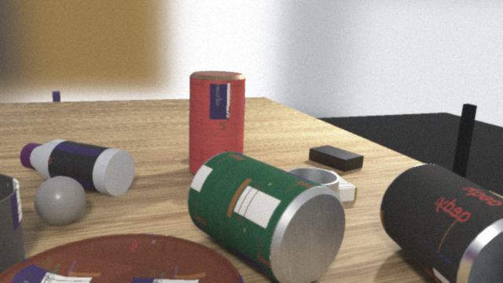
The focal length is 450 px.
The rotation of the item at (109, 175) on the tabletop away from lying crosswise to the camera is 23°.
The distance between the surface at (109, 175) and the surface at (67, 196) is 2.8 inches.
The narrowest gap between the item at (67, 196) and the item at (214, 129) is 5.8 inches.
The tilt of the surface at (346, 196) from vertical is 0°.
